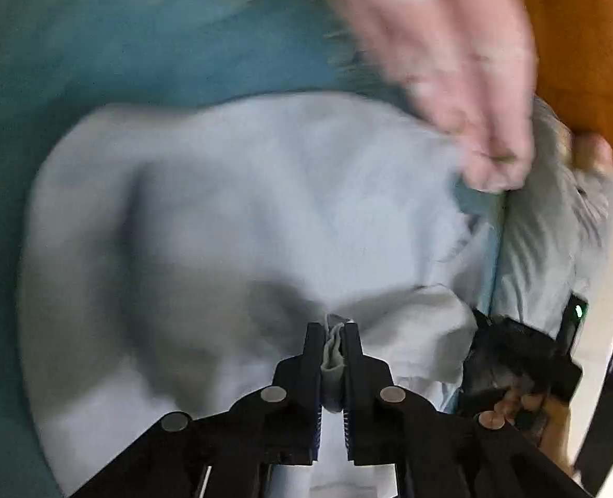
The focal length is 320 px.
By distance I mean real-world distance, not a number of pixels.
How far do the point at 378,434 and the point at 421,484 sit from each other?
0.071 feet

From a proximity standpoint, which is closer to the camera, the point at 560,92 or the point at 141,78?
the point at 141,78

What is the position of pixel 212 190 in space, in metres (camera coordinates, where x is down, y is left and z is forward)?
(-0.025, 0.040, 0.132)

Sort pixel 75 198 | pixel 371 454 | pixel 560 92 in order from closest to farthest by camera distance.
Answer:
pixel 371 454 → pixel 75 198 → pixel 560 92

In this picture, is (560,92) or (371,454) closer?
(371,454)

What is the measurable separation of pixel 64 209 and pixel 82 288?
0.031m

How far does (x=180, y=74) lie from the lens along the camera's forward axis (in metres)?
0.114

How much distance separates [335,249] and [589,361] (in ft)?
5.932

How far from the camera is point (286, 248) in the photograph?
15.1cm

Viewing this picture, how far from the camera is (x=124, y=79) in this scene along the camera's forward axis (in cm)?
9.6

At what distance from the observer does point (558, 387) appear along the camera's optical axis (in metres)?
0.209

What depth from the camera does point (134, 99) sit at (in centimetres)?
10.0

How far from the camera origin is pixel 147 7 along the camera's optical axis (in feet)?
0.310

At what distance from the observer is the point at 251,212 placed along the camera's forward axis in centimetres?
14.1

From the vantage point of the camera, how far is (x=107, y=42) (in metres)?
0.086

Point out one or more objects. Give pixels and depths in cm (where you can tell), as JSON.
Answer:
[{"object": "wooden headboard", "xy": [599, 1]}, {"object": "pale blue T-shirt", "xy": [229, 214], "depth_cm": 13.6}]

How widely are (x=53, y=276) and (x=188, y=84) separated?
0.313 ft

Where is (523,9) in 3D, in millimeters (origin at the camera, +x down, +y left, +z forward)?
(-566, -496, 463)
